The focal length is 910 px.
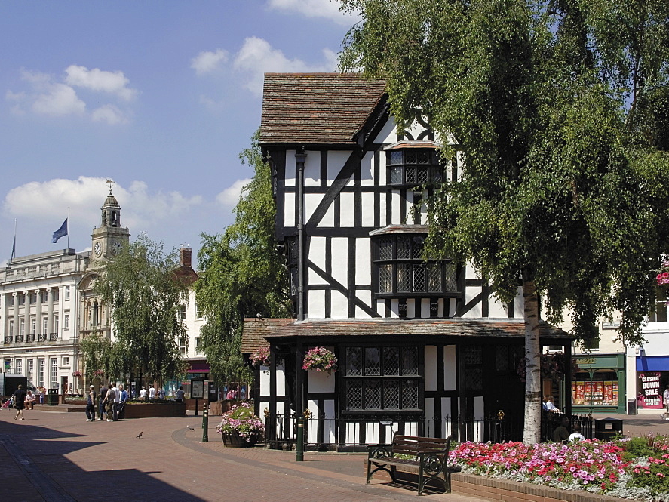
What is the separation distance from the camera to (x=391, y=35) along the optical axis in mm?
18869

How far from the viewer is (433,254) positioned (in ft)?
62.2

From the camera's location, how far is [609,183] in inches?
630

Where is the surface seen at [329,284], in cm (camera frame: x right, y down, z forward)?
(-12, 87, 2352)

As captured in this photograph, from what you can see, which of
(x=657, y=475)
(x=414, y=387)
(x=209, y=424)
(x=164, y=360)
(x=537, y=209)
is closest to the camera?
(x=657, y=475)

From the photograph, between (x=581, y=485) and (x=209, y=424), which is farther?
(x=209, y=424)

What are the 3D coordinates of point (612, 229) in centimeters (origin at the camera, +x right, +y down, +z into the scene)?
(482, -37, 1586)

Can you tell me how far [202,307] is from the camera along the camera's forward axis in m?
39.0

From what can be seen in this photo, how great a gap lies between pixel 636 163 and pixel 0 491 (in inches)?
492

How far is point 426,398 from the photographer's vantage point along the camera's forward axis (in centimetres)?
2300

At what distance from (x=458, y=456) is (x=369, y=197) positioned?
9.54 meters

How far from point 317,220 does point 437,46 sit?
22.3 ft

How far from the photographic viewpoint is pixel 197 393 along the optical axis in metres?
61.2

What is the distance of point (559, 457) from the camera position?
44.8 ft

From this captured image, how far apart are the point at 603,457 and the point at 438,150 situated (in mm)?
9093

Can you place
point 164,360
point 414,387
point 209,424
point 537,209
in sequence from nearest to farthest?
point 537,209
point 414,387
point 209,424
point 164,360

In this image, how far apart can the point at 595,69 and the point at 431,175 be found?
6.50 meters

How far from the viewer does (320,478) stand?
17.0 meters

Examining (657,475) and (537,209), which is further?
(537,209)

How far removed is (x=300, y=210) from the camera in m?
23.7

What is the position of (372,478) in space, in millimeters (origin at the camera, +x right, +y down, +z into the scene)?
(710, 4194, 16897)

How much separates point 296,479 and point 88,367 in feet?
115
